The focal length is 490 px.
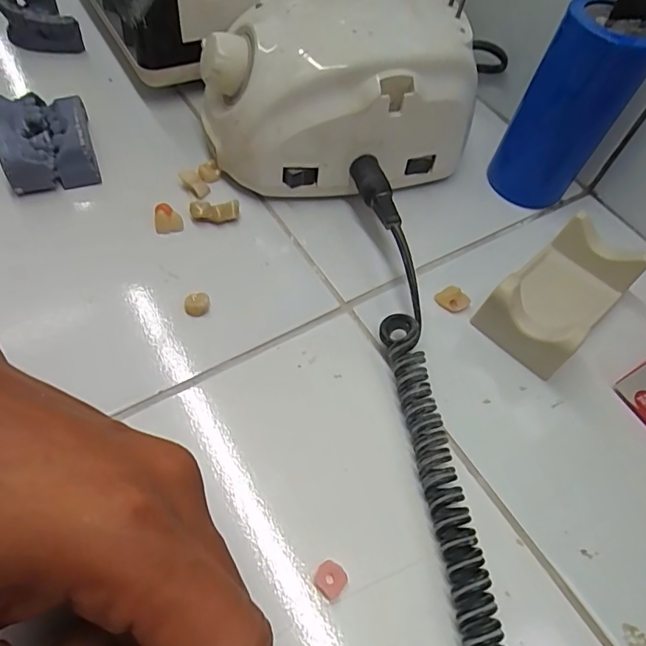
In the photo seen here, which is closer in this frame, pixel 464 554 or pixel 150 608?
pixel 150 608

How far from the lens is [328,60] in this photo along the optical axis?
236mm

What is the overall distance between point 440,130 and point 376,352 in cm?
12.9

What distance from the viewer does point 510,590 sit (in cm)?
18.7

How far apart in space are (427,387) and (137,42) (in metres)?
0.244

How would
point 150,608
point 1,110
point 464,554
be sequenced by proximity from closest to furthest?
point 150,608 < point 464,554 < point 1,110

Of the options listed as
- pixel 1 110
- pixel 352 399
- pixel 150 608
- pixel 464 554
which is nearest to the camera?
pixel 150 608

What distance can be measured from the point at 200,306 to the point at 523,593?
18.1cm

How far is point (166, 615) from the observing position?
0.118m

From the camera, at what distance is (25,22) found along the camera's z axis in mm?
316

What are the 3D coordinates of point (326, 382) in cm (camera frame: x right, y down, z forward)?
(0.2, 2.8, 22.9)

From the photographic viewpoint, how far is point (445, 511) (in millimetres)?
190

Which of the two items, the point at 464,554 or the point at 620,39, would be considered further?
the point at 620,39

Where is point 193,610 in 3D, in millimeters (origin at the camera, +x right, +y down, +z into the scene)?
(-32, 70, 120)

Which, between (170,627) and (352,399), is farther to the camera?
(352,399)

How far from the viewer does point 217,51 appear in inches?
9.47

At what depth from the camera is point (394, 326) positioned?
23.5cm

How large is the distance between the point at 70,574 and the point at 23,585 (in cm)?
1.3

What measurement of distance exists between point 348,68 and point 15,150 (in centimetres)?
17.0

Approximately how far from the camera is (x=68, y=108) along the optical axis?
269mm

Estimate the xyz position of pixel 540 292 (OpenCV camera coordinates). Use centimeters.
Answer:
(11.4, -1.6, 25.8)

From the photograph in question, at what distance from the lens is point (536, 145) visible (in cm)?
28.0

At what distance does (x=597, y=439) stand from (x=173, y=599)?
19.6 cm
